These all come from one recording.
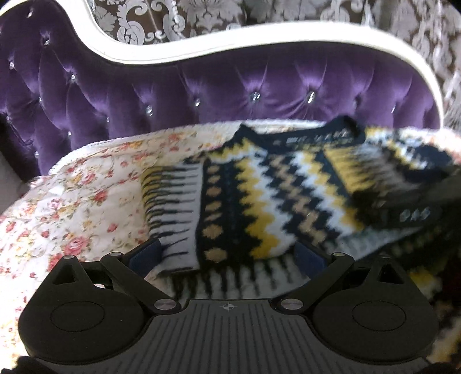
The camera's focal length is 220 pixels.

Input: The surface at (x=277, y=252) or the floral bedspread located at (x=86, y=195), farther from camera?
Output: the floral bedspread located at (x=86, y=195)
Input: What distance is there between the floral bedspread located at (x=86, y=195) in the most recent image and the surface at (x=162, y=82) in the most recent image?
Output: around 23.1 centimeters
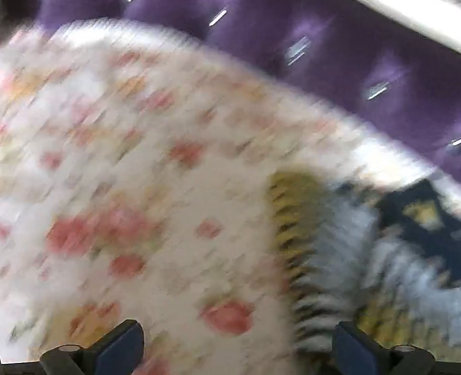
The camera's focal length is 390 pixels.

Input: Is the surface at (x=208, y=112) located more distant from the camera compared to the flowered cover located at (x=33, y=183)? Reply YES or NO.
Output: YES
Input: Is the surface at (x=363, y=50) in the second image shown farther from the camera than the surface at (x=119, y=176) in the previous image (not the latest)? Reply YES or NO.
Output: YES
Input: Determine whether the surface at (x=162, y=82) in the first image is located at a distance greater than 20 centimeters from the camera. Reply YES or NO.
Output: YES
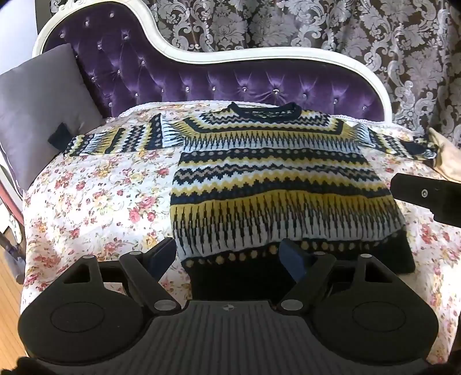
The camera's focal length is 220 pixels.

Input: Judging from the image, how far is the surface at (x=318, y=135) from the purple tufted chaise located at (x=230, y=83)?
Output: around 32.0 centimeters
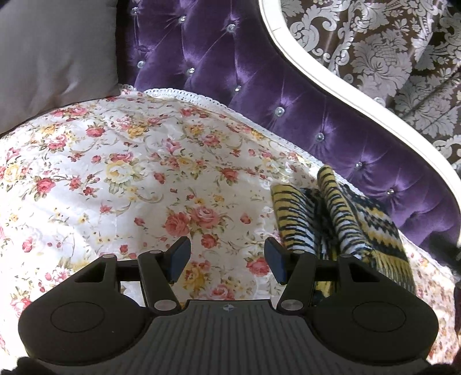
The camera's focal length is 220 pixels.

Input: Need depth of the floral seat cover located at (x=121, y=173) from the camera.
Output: around 20.6 centimeters
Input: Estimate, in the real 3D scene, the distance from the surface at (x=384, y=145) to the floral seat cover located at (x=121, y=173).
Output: around 44.1 centimeters
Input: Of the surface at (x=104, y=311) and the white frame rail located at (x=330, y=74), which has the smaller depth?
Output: the surface at (x=104, y=311)
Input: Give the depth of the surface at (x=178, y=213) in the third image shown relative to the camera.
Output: around 30.6 centimeters
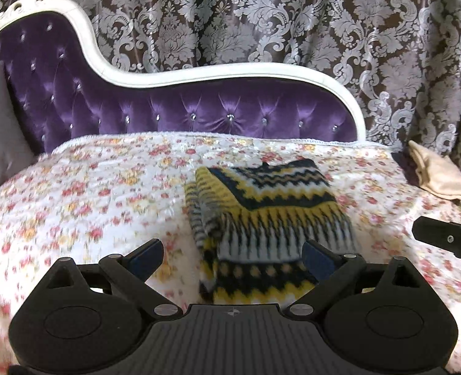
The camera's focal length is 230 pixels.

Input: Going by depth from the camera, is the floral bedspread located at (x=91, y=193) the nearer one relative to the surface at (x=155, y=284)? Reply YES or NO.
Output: NO
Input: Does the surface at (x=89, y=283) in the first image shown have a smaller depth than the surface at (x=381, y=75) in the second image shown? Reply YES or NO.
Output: YES
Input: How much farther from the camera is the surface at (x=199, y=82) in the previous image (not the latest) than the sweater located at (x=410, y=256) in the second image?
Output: 16.3 centimeters
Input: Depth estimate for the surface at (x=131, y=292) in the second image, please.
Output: around 17.6 centimeters
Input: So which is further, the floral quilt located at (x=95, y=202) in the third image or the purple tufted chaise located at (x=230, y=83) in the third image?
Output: the purple tufted chaise
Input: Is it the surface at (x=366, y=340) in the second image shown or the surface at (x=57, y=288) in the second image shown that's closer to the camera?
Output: the surface at (x=366, y=340) in the second image shown
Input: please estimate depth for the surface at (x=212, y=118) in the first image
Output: around 35.5 centimeters
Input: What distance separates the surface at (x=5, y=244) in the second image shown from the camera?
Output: around 17.1 centimeters
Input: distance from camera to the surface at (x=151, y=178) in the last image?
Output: around 41.4 centimeters
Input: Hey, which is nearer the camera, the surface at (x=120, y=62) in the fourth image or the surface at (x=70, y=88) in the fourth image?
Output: the surface at (x=70, y=88) in the fourth image
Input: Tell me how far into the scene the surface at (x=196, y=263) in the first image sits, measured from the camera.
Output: around 13.6 centimeters
